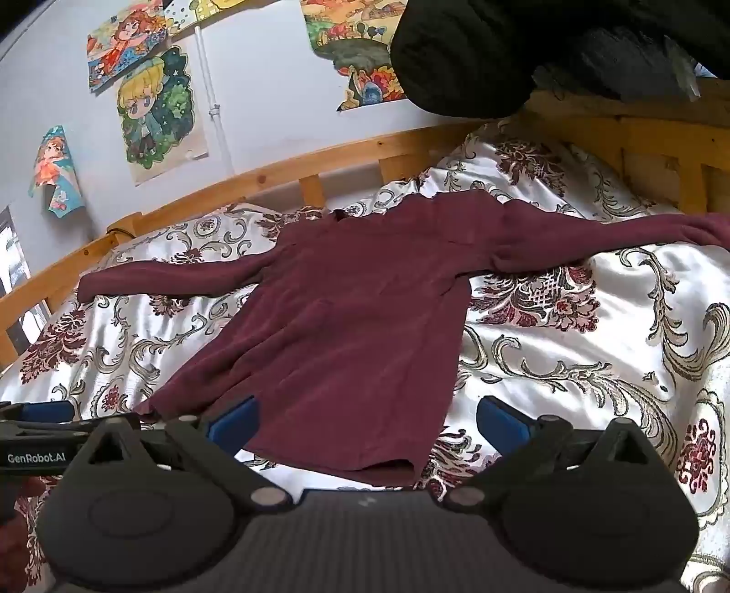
From the lens, the point at (267, 141) is about 73 cm away.
The point at (550, 413) sits 21 cm from the camera.
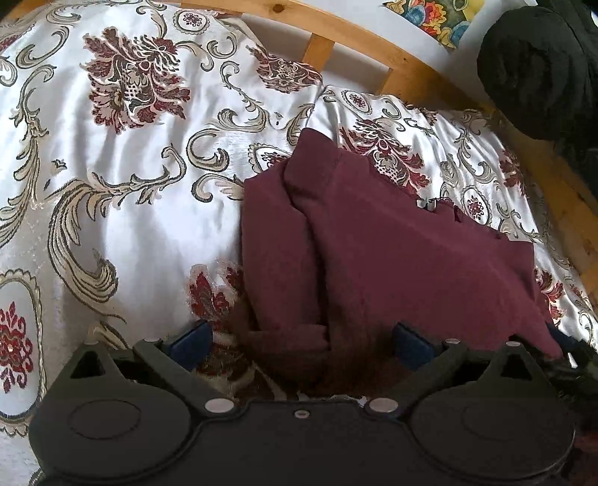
From the lens, the point at (535, 223) is about 39 cm away.
The point at (419, 222) sits 27 cm from the camera.
